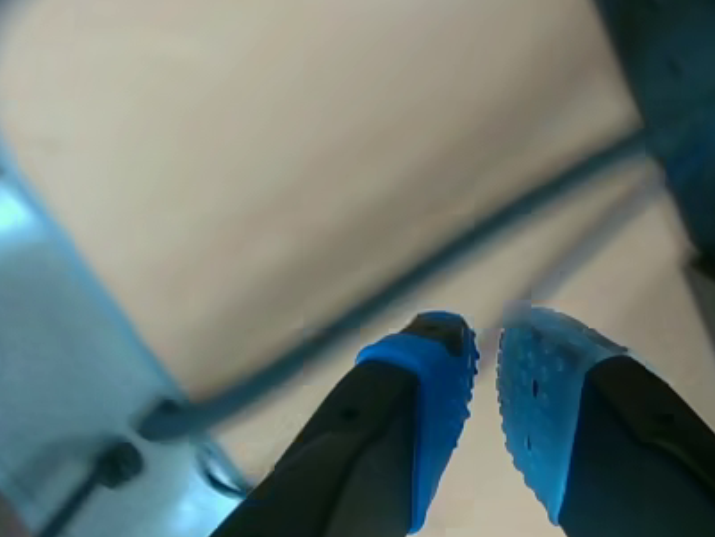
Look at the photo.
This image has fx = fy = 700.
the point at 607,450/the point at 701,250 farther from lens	point at 701,250
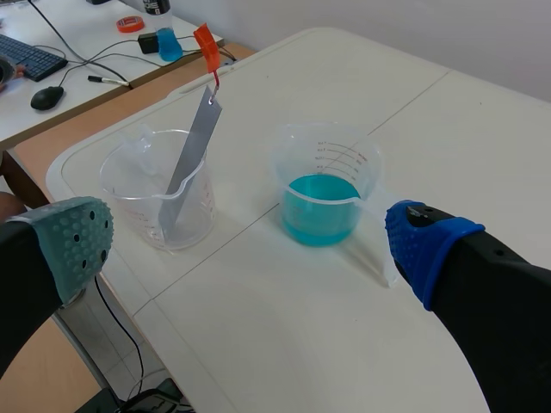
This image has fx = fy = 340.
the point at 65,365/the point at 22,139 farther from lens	point at 22,139
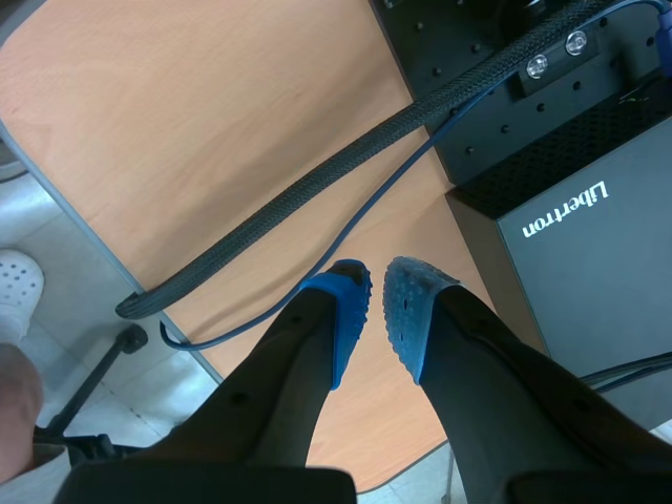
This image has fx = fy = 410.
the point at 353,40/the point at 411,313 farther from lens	point at 353,40
